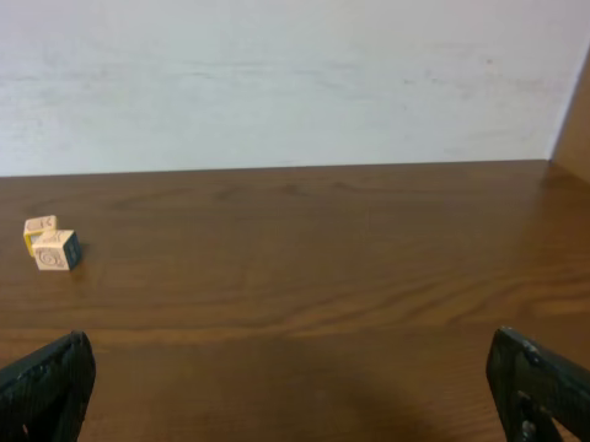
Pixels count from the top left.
The ball block seen at 42,225, left or right of the fingertips, and how much? A rough figure will do.
10 inches left.

How much more must the gripper move forward for its fingers to be level with the ball block seen at 42,225? A rough figure will do.
12 inches.

